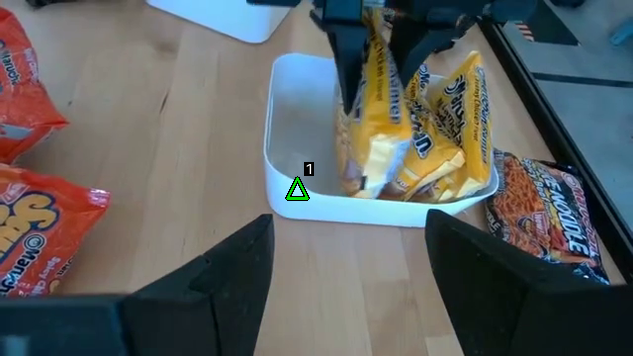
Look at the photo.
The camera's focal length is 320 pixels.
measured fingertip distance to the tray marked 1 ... 14 cm
